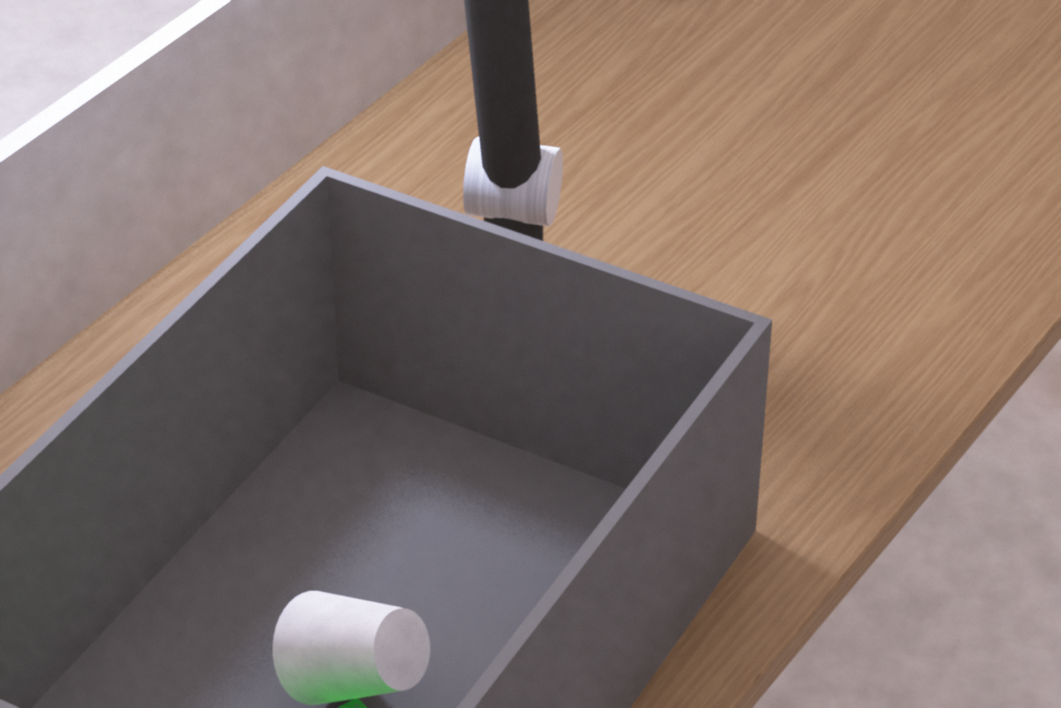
The surface at (1013,356) — depth? roughly 231 cm
The surface at (547,569) — depth? roughly 210 cm
The cup at (347,648) — depth? roughly 192 cm
The surface at (323,544) — depth? roughly 213 cm
